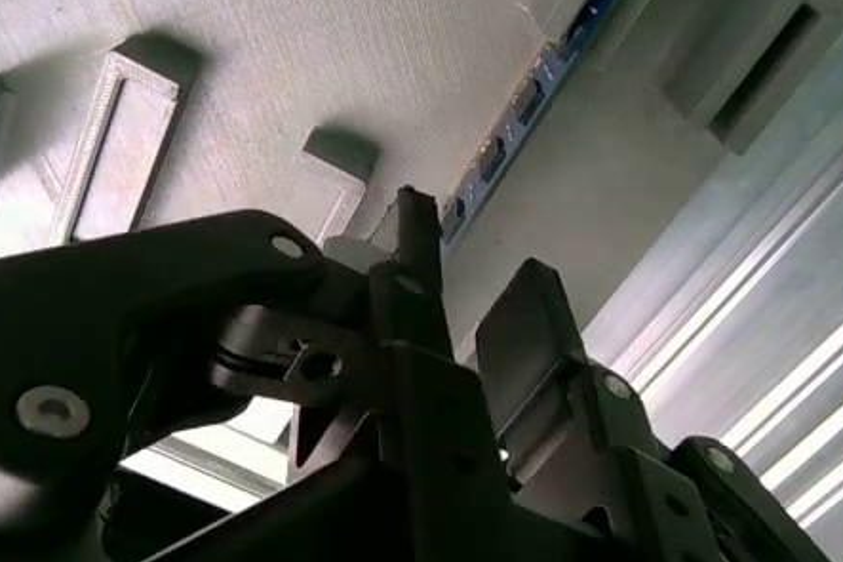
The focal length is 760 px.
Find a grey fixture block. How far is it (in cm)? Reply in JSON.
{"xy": [145, 80], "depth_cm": 16.8}
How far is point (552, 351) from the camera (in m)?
0.129
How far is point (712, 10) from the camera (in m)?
0.164
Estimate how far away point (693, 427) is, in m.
0.234
